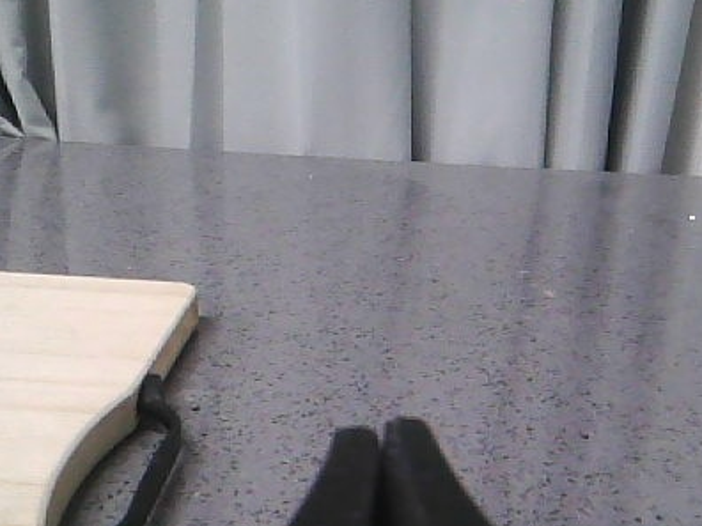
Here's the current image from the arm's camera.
I want to know how far point (424, 130) is from the camera. A rough figure will do. Tell me briefly.
It's about 73 centimeters away.
Point (403, 498) vs point (633, 496): is the first one nearer the camera?
Yes.
How far away does point (48, 30) sit from the point where this was shot? A rough figure will do. Tell me briefly.
Approximately 71 centimeters.
